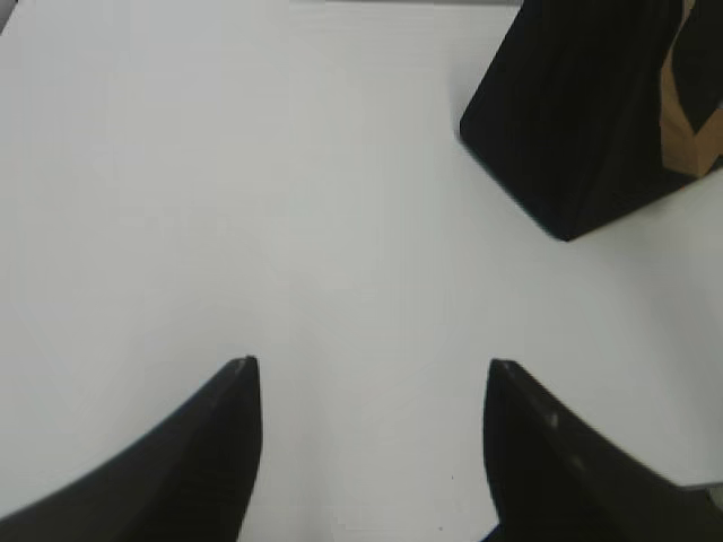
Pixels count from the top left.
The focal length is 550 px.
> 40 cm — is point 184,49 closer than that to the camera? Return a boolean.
false
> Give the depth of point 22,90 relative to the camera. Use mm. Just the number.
532
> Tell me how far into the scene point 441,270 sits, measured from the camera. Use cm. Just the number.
43.2
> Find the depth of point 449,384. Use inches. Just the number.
14.7
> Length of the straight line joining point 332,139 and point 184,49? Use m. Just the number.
0.208
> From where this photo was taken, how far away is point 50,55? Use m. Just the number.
0.569
